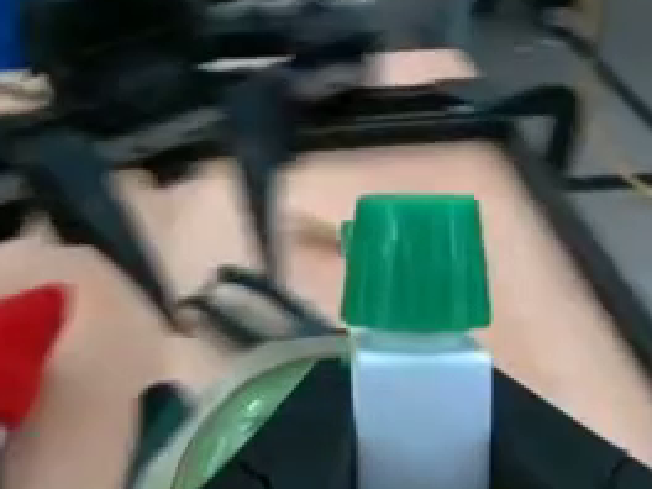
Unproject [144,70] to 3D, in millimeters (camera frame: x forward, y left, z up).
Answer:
(295, 67, 64)

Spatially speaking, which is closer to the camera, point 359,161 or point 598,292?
point 598,292

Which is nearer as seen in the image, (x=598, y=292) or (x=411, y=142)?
(x=598, y=292)

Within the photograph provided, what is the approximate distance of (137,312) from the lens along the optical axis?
54.0 centimetres

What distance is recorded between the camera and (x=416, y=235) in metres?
0.09

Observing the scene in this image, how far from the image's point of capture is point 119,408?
18.76 inches

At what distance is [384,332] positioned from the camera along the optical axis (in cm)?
8.6

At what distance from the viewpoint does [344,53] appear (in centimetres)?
30.2

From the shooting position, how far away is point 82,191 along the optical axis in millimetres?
278

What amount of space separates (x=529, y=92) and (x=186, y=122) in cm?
48.0

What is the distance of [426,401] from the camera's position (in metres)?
0.08

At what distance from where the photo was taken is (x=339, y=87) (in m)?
0.32

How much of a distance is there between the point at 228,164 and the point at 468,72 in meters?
0.28

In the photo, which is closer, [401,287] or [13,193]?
[401,287]

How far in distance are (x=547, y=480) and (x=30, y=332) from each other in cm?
41.7

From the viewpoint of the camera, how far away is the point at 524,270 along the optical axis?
1.926ft

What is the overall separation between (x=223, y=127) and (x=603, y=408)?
32.0cm

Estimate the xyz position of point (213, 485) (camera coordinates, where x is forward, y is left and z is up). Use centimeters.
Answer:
(6.9, 1.0, -2.1)

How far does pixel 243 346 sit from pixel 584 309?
23.7cm

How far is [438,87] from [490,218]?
182mm

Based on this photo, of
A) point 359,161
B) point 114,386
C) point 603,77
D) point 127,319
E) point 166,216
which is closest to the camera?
point 114,386

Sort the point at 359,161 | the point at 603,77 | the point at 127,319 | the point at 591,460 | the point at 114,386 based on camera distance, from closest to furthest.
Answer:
the point at 591,460, the point at 114,386, the point at 127,319, the point at 359,161, the point at 603,77

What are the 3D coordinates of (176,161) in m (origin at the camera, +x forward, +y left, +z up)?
(0.314, 0.059, 0.032)
